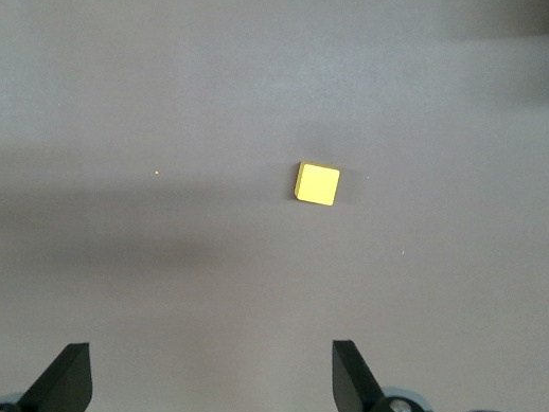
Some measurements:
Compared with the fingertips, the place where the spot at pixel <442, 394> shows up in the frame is lower.
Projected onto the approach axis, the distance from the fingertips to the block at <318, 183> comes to 404 mm.
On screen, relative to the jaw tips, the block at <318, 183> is higher.
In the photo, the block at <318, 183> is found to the right of the gripper.
